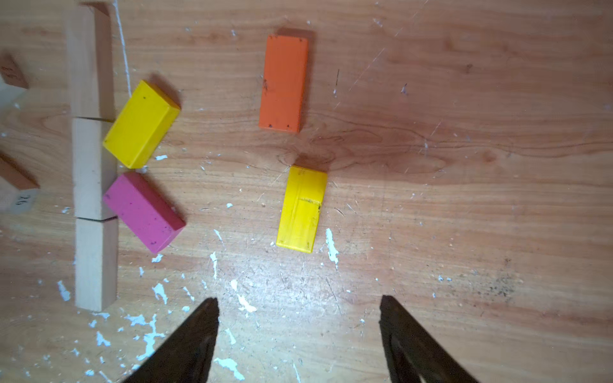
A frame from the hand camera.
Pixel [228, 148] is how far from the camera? 0.177 metres
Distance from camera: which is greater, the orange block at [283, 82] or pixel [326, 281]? Pixel [326, 281]
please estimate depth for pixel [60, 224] 0.198 metres
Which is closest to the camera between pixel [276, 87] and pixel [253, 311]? Pixel [276, 87]
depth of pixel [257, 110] 0.172 metres
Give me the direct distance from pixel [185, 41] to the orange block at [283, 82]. 0.090 metres
